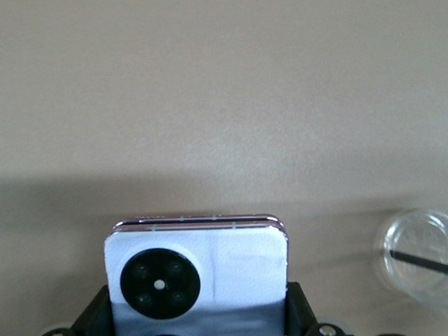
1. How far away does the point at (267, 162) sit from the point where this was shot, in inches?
8.6
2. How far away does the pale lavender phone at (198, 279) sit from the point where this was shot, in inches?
5.1
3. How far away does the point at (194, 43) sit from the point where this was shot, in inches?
8.4
